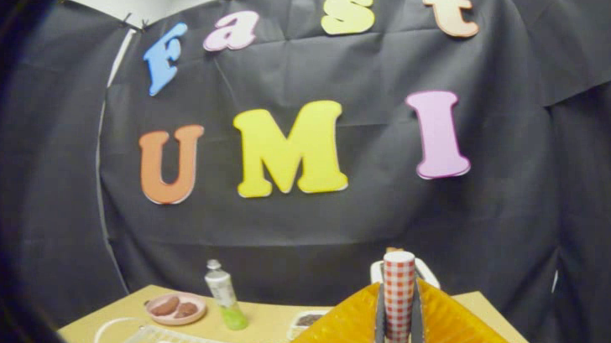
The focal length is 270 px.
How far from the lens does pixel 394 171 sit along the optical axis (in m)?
0.746

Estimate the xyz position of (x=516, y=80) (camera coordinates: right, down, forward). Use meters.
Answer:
(0.688, -0.385, 0.668)

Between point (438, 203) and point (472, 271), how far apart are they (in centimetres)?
28.2

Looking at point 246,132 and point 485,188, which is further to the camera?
point 246,132

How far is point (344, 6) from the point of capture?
2.732ft

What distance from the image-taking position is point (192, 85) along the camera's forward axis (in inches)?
36.41

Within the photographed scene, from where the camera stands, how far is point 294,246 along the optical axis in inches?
31.19

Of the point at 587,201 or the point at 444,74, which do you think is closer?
the point at 587,201

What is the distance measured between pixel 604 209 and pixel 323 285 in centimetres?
87.9

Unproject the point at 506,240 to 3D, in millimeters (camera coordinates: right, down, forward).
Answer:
(607, 256, 645)

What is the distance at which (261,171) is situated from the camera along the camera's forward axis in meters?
0.832

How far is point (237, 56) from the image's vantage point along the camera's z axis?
895mm

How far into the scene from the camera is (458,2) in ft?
2.405

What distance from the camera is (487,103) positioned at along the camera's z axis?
2.280 ft

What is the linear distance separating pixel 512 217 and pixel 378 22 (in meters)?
0.904

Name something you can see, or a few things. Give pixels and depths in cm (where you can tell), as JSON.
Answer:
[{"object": "pink dish", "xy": [175, 308]}, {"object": "orange ribbed plate", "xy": [444, 326]}, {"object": "small container", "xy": [305, 323]}, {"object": "red-and-white checked handle", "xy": [399, 306]}, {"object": "small bottle", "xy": [223, 295], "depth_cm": 56.9}]

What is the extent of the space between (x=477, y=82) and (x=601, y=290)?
87.1cm
